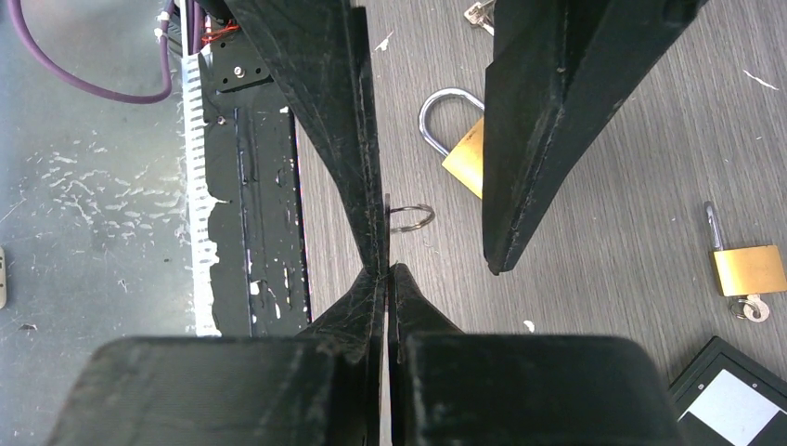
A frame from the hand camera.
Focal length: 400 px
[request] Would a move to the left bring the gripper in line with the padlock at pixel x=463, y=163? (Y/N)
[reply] N
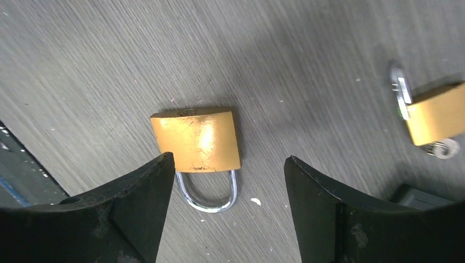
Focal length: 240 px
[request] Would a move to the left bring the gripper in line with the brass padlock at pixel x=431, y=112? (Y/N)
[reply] N
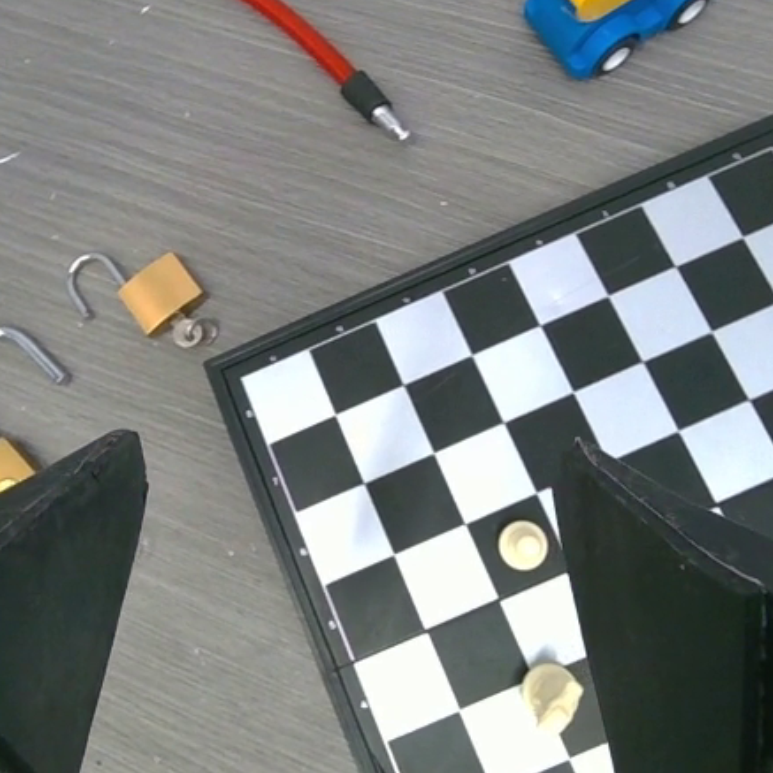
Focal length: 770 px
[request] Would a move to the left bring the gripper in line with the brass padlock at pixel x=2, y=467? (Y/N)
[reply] Y
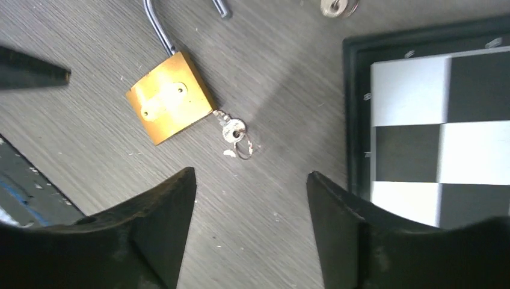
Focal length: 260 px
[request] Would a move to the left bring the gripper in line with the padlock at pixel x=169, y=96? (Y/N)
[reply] Y
